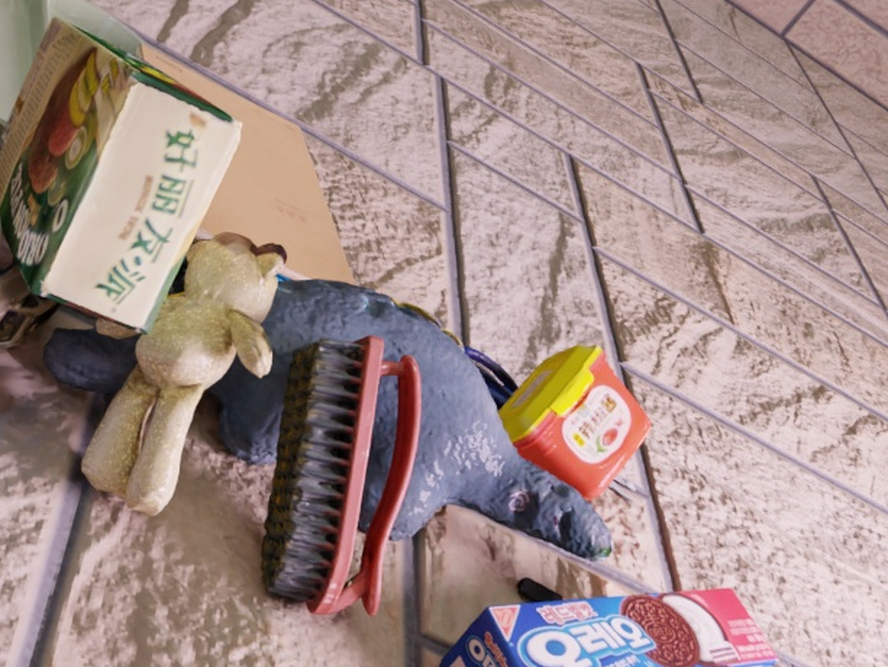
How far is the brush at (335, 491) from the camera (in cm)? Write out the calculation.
Opposite edges: (366, 336), (322, 615)
Actual size parallel to the image plane ≈ 15.0 cm
Size in the image = √((366 - 322)² + (615 - 336)²) = 282 px
Focal length ≈ 1330 px
Depth = focal length × actual size / size in the image = 1330 × 15.0 / 282 = 70.7 cm
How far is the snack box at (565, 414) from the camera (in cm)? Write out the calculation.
Opposite edges: (532, 372), (628, 460)
Actual size parallel to the image plane ≈ 8.9 cm
Size in the image = √((628 - 532)² + (460 - 372)²) = 130 px
Depth = focal length × actual size / size in the image = 1330 × 8.9 / 130 = 91.1 cm
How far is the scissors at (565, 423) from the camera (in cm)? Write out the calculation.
Opposite edges: (530, 373), (626, 463)
Actual size parallel to the image plane ≈ 9.5 cm
Size in the image = √((626 - 530)² + (463 - 373)²) = 132 px
Depth = focal length × actual size / size in the image = 1330 × 9.5 / 132 = 95.7 cm
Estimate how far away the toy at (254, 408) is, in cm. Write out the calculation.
Opposite edges: (123, 339), (599, 559)
Actual size parallel to the image plane ≈ 31.0 cm
Size in the image = √((599 - 123)² + (559 - 339)²) = 524 px
Depth = focal length × actual size / size in the image = 1330 × 31.0 / 524 = 78.7 cm
